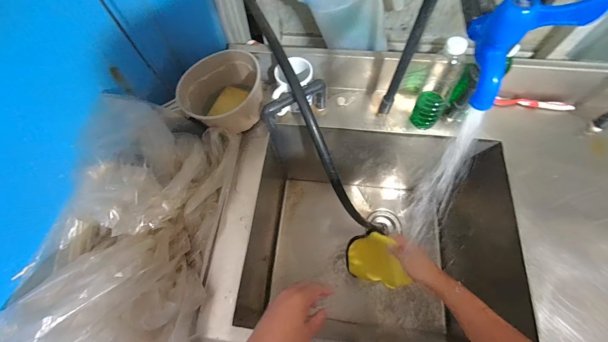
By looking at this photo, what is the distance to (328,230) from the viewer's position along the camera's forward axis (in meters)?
0.886

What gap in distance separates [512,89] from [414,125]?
320mm

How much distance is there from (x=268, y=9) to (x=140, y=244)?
0.579 m

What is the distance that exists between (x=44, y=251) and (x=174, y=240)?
182mm

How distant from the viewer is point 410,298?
787 mm

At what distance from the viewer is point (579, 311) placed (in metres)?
0.466

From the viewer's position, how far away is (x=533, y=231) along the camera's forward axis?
0.517 meters

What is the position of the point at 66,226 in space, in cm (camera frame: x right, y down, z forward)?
(-38.9, 9.2, 44.1)

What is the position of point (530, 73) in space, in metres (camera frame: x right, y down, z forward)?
(0.561, -0.243, 0.668)

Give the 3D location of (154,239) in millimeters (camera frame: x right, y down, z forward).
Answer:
(-257, 117, 464)

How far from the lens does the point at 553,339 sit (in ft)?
1.477

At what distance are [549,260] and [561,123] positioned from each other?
1.031 ft

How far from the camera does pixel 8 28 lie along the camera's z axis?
348 mm

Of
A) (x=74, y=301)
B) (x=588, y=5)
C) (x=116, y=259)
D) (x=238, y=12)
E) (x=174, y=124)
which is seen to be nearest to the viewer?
(x=588, y=5)

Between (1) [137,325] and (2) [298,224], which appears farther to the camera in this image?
(2) [298,224]

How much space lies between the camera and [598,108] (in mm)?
603

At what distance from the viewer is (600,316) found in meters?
0.465

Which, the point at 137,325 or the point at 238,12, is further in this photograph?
the point at 238,12

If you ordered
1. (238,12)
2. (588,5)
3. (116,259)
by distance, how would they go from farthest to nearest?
(238,12)
(116,259)
(588,5)

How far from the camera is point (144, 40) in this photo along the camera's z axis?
54.0 cm

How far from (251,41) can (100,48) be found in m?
0.366

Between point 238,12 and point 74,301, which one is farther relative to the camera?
point 238,12

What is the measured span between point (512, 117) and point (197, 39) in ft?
2.386
